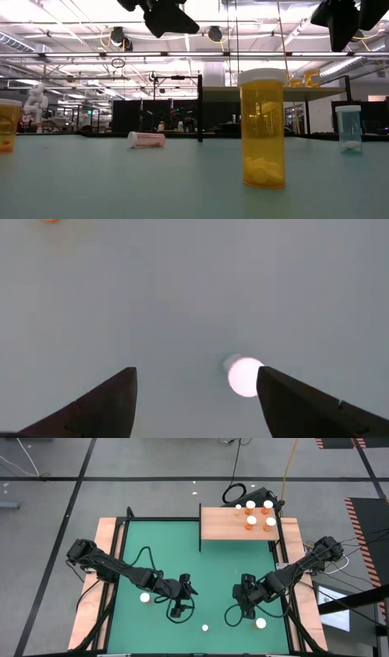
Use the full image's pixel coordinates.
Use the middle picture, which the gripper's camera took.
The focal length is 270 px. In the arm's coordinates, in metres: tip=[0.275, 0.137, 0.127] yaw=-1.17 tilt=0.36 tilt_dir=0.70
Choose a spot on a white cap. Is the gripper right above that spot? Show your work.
White cap: pixel (244, 377)
Going straight down, the gripper lands at: (199, 349)
Error right in the image ≈ 0.029 m
Error up in the image ≈ -0.012 m
Image right, in the arm's axes = (cos(yaw), sin(yaw)) = (cos(-1.17), sin(-1.17)) = (0.390, -0.921)
Image up, in the arm's axes = (-sin(yaw), cos(yaw)) = (0.921, 0.390)
Move = error right × image right + error up × image up = 0.029 × (0.390, -0.921) + (-0.012) × (0.921, 0.390) = (0.000, -0.031) m
Target = tip + move = (0.275, 0.137) + (0.000, -0.031) = (0.275, 0.106) m
Distance to move = √(0.000² + (-0.031)²) = 0.031 m
Lined up (within 0.02 m)? 0.031 ≥ 0.02, so no
